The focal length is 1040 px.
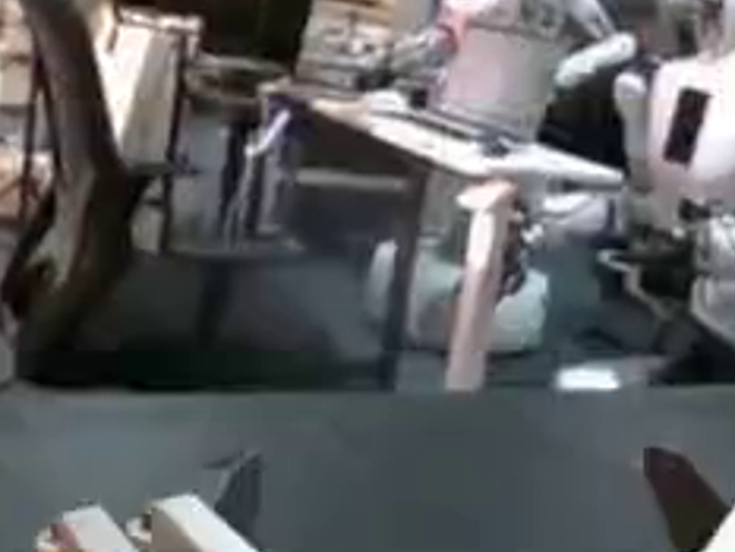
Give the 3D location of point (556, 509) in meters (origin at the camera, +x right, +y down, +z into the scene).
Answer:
(0.106, 0.130, 0.586)

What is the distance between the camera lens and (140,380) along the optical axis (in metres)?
1.691

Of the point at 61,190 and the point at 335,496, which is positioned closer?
the point at 335,496

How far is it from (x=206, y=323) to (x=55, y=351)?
25.2cm

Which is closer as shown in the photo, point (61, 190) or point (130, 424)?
point (130, 424)

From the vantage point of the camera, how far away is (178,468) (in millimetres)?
571

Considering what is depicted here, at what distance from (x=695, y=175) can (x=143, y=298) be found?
114.1 cm

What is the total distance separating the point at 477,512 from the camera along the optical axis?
57.0 cm

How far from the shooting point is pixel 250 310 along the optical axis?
1.743m

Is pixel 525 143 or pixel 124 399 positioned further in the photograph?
pixel 525 143

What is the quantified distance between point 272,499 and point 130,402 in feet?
0.440

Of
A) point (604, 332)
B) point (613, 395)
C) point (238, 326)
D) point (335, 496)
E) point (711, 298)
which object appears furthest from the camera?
point (604, 332)

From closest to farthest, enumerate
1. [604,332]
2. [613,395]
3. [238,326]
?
1. [613,395]
2. [238,326]
3. [604,332]

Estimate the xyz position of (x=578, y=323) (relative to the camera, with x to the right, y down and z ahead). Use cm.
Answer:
(70.5, 15.4, 345.1)

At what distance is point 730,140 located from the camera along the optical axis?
2052mm

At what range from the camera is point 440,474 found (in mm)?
604

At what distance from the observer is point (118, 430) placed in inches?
23.68

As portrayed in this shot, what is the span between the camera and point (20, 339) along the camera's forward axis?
175.6 centimetres

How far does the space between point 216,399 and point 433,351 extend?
8.077ft

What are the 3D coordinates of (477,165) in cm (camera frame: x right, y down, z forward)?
(19.1, -19.1, 177.7)

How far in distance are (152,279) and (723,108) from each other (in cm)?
118.7

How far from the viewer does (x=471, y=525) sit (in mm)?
555

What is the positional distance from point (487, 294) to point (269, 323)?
47.0cm
